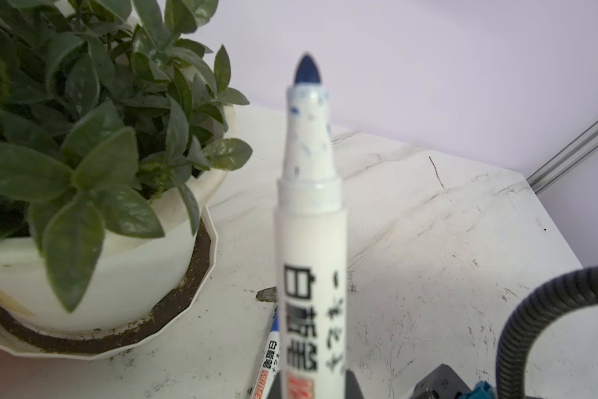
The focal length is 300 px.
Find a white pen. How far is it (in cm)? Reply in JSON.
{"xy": [314, 315], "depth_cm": 5.4}
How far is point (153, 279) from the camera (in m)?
0.189
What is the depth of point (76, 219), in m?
0.081
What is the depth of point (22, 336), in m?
0.193
